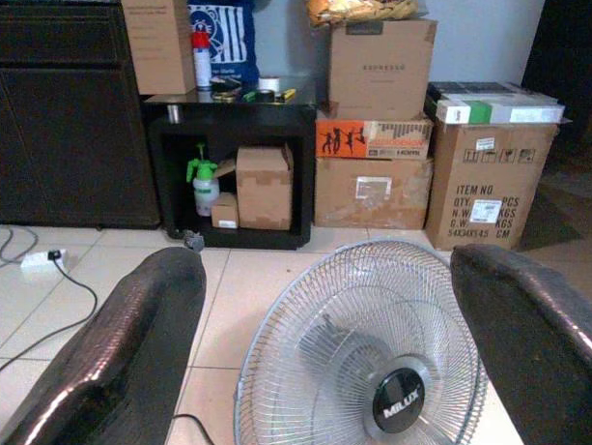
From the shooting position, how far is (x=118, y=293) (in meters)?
0.074

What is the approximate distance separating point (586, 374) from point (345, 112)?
1.241 metres

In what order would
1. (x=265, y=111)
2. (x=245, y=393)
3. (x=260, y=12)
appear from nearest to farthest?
(x=245, y=393), (x=265, y=111), (x=260, y=12)

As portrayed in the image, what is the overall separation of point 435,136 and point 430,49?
0.262 metres

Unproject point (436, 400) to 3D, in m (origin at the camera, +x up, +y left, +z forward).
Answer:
(-0.236, -0.187, 0.524)

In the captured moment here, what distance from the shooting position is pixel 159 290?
7.5 cm

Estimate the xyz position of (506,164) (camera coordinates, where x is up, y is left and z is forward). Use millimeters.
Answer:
(163, -598, 1108)

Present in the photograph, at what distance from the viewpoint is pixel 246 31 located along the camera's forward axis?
120.5cm

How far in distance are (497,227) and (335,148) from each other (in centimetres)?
55.8

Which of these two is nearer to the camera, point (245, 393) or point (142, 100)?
point (245, 393)

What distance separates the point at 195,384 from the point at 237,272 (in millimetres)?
374

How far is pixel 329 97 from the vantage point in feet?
4.050

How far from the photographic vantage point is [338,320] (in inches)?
19.19

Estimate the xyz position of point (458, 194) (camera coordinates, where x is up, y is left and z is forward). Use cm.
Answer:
(8.2, -48.3, 116.5)

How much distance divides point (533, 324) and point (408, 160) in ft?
4.094

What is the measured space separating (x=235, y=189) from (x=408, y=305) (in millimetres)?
885

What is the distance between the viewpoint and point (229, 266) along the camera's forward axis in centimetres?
121.1

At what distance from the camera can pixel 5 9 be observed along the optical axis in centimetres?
102.8

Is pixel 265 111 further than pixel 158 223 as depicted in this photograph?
No

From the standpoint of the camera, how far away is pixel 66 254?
1256mm

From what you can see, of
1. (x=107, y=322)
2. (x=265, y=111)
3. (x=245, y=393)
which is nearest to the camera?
(x=107, y=322)

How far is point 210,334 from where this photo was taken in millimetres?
996
